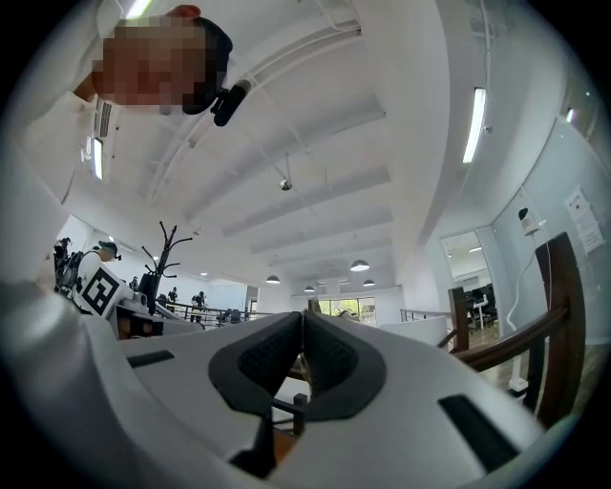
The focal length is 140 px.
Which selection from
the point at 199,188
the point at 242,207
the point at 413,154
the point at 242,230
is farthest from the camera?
the point at 242,230

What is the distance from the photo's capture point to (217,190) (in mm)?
3078

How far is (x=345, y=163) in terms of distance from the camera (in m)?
2.62

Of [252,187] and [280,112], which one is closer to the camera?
[280,112]

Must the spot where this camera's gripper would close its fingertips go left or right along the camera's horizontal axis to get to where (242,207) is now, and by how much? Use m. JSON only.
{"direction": "left", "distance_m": 1.734}

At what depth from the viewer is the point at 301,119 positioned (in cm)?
184.9

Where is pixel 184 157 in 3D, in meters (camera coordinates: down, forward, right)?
(-1.578, 1.993, -2.267)

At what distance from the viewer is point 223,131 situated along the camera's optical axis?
1.87 m

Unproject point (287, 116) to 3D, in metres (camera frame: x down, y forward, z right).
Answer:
(-1.913, 1.783, -0.272)

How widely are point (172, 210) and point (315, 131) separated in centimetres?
471.2

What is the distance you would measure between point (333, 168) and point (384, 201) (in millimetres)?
1656

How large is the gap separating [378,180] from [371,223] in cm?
143.8

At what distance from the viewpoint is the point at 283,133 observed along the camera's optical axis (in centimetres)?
204.5

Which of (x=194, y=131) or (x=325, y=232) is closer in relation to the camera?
(x=194, y=131)

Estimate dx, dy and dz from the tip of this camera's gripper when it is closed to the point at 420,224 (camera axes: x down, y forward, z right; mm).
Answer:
(-287, 1643, 1664)

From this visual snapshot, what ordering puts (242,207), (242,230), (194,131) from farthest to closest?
(242,230), (242,207), (194,131)

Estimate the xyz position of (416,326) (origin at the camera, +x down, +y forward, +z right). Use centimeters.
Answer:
(101.2, 131.3, 132.1)

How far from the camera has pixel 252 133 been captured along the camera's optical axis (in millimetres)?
1995

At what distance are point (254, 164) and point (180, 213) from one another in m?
3.25

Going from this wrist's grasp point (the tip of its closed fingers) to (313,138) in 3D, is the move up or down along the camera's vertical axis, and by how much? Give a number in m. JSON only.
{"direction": "up", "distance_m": 1.730}

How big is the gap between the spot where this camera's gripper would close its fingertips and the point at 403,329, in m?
2.00

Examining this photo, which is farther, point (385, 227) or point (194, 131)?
point (385, 227)

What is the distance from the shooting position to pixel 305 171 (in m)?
2.82

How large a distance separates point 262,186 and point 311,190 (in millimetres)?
1168

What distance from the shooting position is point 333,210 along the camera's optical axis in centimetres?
377.7

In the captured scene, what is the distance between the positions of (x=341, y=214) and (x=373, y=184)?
124.3 cm

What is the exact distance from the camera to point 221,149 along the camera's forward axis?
218.1cm
